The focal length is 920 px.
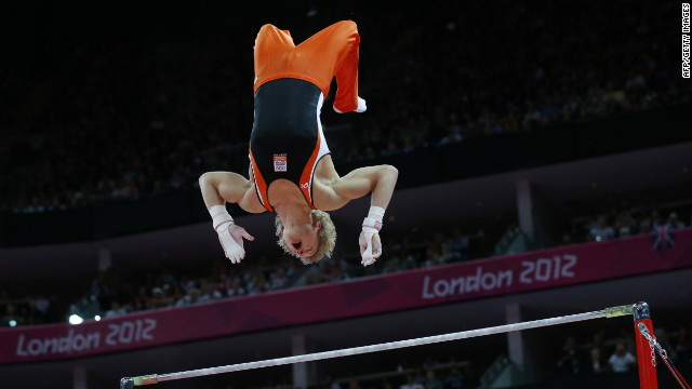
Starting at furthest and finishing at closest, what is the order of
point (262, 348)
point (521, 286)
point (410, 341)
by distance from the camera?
point (262, 348)
point (521, 286)
point (410, 341)

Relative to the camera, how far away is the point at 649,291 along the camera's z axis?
19.6 meters

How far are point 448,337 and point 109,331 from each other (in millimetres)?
14989

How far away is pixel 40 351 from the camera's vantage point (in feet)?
70.2

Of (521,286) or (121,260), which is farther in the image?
(121,260)

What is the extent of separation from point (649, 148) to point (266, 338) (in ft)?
32.0

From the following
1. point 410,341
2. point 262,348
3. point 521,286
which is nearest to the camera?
point 410,341

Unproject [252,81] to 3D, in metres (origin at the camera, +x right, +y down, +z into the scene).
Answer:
(-2.60, -3.14, 25.56)

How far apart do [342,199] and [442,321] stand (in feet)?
46.0

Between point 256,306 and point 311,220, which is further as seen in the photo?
point 256,306

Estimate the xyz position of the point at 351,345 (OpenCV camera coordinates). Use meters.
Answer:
(0.15, 3.73, 22.75)

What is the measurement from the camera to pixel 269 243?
2517cm

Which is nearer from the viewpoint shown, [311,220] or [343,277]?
[311,220]

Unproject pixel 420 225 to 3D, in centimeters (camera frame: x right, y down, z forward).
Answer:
(193, 80, 2405)

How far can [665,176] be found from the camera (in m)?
21.1

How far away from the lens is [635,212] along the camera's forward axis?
1941cm

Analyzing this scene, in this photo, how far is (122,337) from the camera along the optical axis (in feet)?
69.7

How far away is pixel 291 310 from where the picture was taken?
67.2ft

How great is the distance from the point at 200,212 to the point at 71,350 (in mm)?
4380

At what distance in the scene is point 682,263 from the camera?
707 inches

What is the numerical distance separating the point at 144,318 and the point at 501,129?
30.0ft

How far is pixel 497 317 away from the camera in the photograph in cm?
2080

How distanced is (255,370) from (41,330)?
5.57 m
